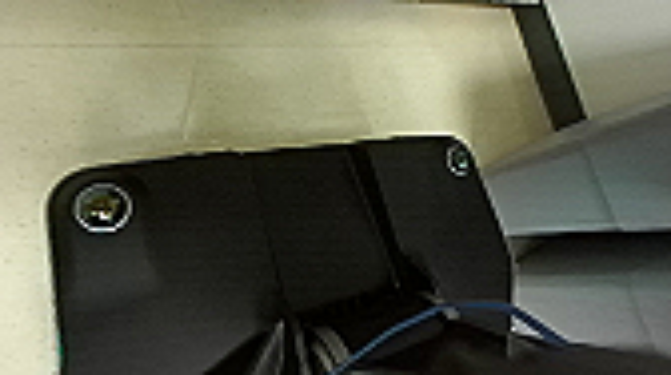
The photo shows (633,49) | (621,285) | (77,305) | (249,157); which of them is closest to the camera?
(77,305)

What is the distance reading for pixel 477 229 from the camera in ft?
2.07

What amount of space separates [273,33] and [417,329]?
0.77m

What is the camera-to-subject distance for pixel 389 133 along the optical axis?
0.99 m

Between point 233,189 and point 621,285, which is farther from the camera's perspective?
point 621,285

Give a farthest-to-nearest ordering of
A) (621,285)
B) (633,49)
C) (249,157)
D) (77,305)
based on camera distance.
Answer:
(633,49)
(621,285)
(249,157)
(77,305)

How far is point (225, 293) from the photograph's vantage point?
0.43m

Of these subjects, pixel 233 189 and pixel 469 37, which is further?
pixel 469 37

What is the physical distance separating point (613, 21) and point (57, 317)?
1532 millimetres

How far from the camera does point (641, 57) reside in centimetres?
110.4

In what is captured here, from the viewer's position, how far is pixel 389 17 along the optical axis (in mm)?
1087

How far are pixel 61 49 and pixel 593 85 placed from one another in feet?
4.91

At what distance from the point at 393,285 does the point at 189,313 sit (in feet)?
0.93

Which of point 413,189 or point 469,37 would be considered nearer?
point 413,189

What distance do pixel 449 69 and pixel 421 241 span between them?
0.78 m

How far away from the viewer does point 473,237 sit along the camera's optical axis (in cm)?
62.0

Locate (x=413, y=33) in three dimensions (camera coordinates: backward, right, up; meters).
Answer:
(-1.118, 0.239, 0.474)

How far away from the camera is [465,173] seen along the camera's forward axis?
65.6cm

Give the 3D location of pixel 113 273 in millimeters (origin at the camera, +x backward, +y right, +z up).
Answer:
(-399, -244, -95)

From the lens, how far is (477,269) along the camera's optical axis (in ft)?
1.97

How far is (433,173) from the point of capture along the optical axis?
625mm

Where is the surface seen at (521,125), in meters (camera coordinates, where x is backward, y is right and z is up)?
(-1.258, 0.643, 0.215)

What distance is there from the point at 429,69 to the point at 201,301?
962 millimetres
